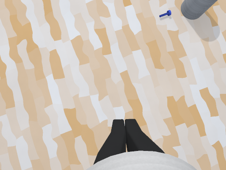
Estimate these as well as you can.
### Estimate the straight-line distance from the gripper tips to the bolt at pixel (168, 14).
Roughly 25 cm.

